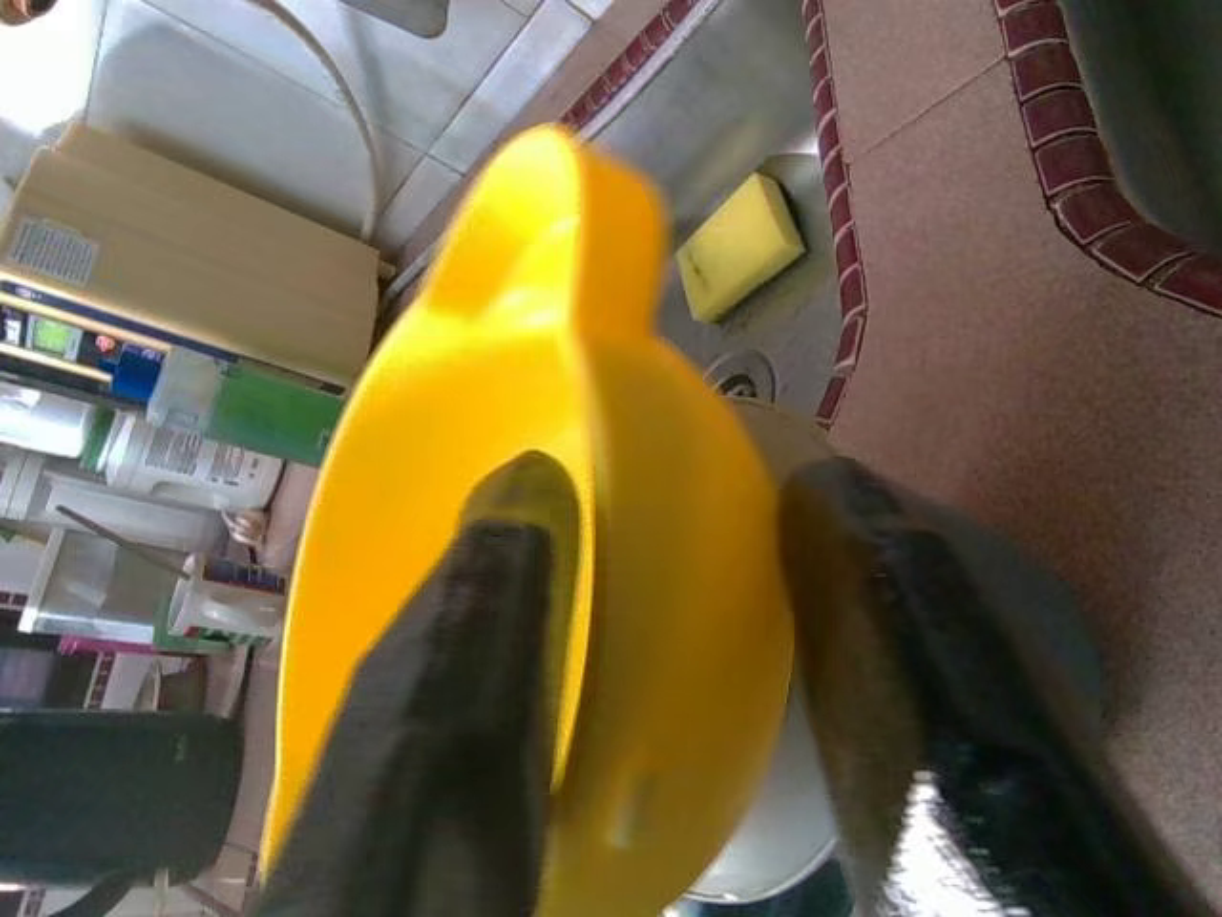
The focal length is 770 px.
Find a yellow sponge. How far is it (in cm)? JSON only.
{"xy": [749, 239], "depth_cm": 53.8}
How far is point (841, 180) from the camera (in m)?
0.302
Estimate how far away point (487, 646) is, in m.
0.064
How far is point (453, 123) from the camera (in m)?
0.628
